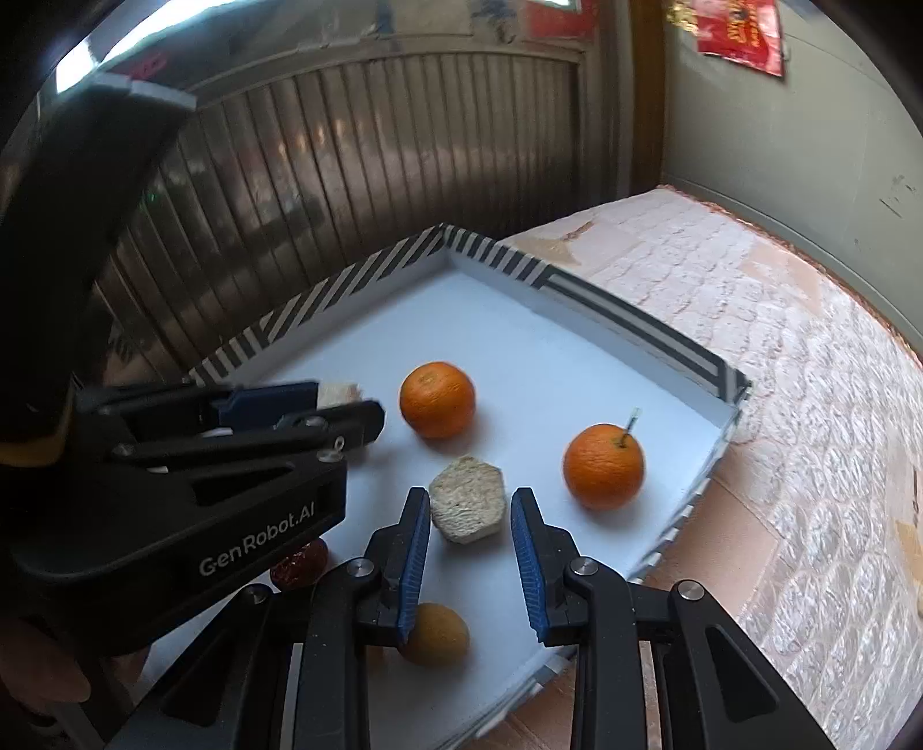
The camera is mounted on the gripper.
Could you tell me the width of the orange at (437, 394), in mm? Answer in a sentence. Side to side, the width of the orange at (437, 394) is about 32mm.
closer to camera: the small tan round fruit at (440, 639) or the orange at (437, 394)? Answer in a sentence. Measured from the camera, the closer of the small tan round fruit at (440, 639) and the orange at (437, 394) is the small tan round fruit.
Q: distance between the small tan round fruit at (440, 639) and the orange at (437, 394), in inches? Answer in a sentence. The distance separating the small tan round fruit at (440, 639) and the orange at (437, 394) is roughly 3.7in.
